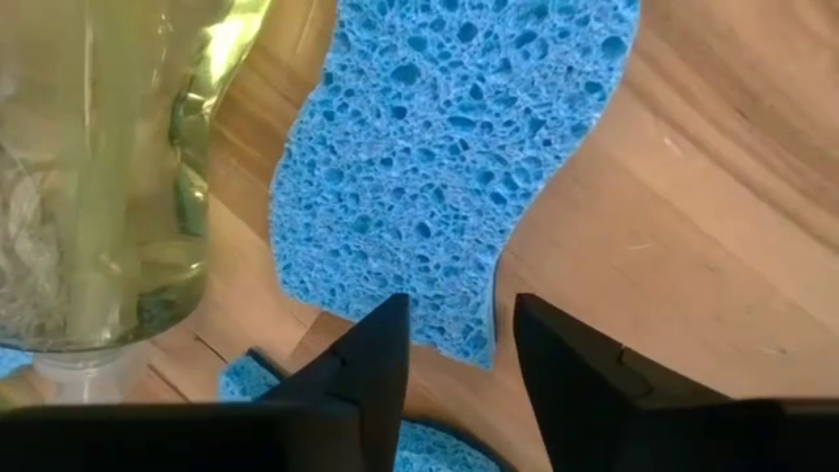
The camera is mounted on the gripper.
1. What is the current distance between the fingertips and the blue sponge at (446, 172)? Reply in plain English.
The separation between the fingertips and the blue sponge at (446, 172) measures 3.6cm.
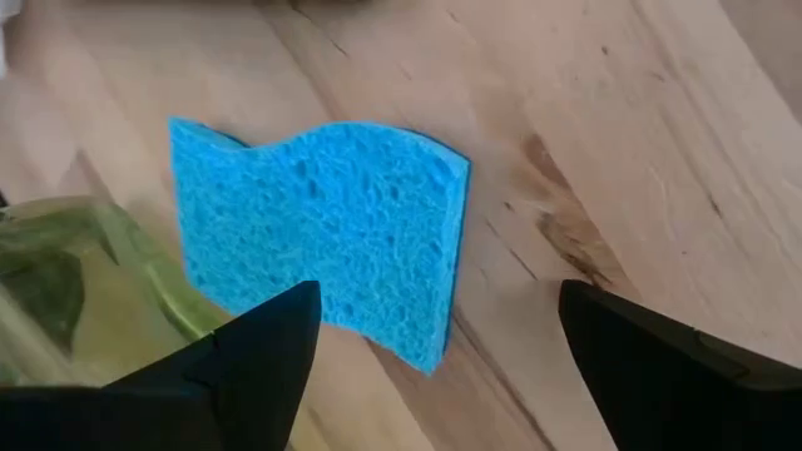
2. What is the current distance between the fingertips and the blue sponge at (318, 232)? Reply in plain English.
The separation between the fingertips and the blue sponge at (318, 232) measures 4.3cm.
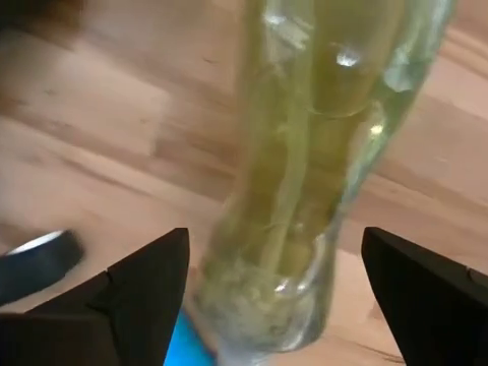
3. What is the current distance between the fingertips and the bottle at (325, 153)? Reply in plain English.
The separation between the fingertips and the bottle at (325, 153) measures 6.0cm.
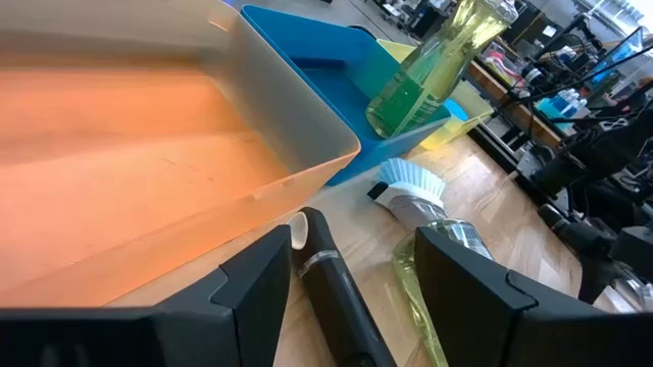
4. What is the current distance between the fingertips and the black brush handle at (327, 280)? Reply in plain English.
The separation between the fingertips and the black brush handle at (327, 280) measures 10.5cm.
